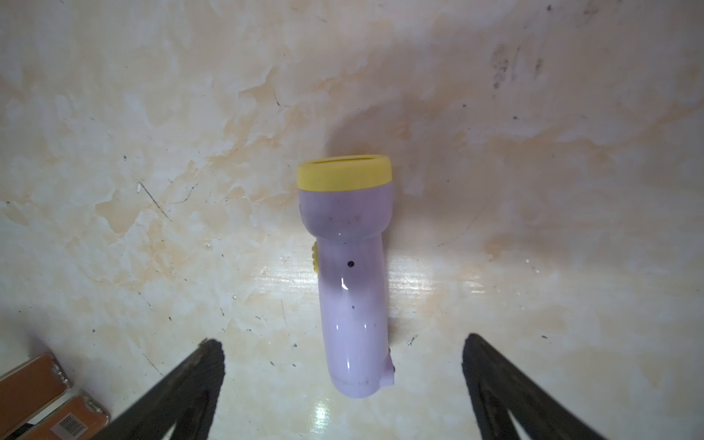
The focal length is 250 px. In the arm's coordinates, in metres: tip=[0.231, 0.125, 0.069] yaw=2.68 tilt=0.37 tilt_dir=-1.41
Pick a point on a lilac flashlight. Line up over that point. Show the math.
Lilac flashlight: at (351, 275)
Spot straight below the gripper: (357, 313)
Error right in the picture: about -0.003 m
Error up in the picture: about 0.019 m
Picture right, in the arm's axes = (cos(yaw), sin(yaw)) = (cos(2.68), sin(2.68)) = (-0.895, 0.445)
Picture up, in the arm's axes = (-sin(yaw), cos(yaw)) = (-0.445, -0.895)
Move = error right * picture right + error up * picture up = -0.003 * (-0.895, 0.445) + 0.019 * (-0.445, -0.895) = (-0.006, -0.018) m
New position = tip + move = (0.231, 0.125) + (-0.006, -0.018) = (0.225, 0.107) m
Length of the move = sqrt((-0.006)^2 + (-0.018)^2) = 0.019 m
Already lined up (within 0.02 m)? 0.019 < 0.02, so yes
